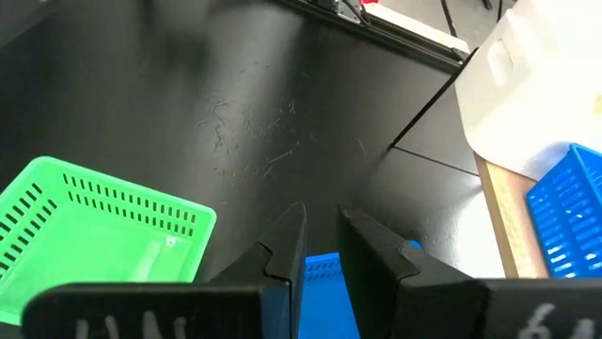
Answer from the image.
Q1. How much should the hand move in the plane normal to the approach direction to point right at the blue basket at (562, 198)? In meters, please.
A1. Right: 0.193 meters, down: 0.047 meters

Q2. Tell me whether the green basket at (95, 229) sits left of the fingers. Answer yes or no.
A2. Yes

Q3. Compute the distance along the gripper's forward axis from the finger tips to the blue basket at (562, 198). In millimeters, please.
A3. 116 millimeters

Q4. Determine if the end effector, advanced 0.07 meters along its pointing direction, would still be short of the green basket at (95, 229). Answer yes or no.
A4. Yes

